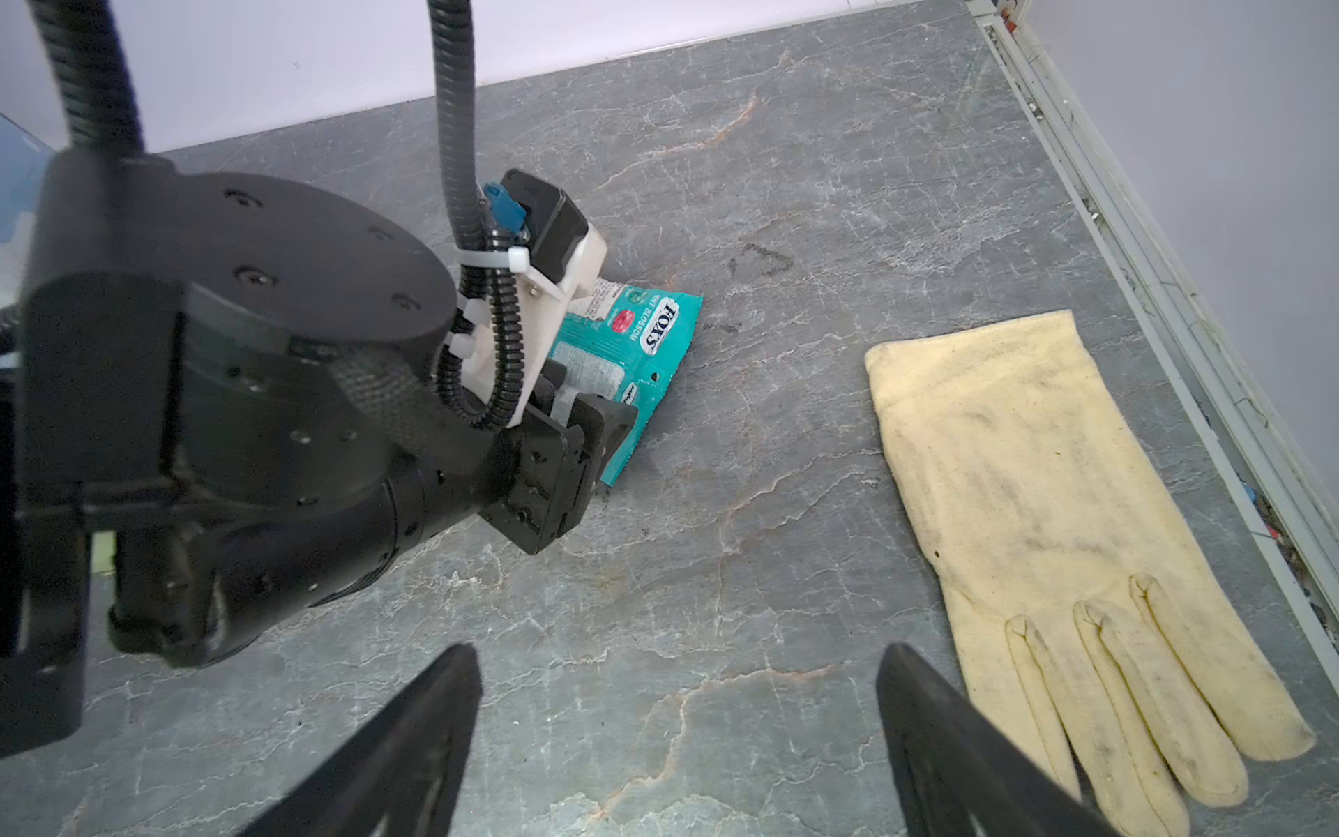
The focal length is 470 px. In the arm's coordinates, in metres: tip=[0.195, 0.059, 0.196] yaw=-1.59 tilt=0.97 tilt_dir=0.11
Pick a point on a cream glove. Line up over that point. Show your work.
Cream glove: at (1050, 508)
Going straight down, the gripper lands at: (730, 669)
Gap right in the image ≈ 0.178 m
Gap up in the image ≈ 0.072 m
Image right, in the arm's axes = (cos(yaw), sin(yaw)) = (cos(-1.59), sin(-1.59)) = (-0.019, -1.000)
Image up, in the arm's axes = (-sin(yaw), cos(yaw)) = (1.000, -0.019)
Move = gap right × image right + gap up × image up = 0.178 × (-0.019, -1.000) + 0.072 × (1.000, -0.019) = (0.069, -0.179) m
New position = tip + move = (0.195, 0.059) + (0.069, -0.179) = (0.264, -0.120) m
Length of the move = √(0.069² + (-0.179)²) = 0.192 m
Lined up before moving (within 0.02 m)? 0.192 ≥ 0.02, so no
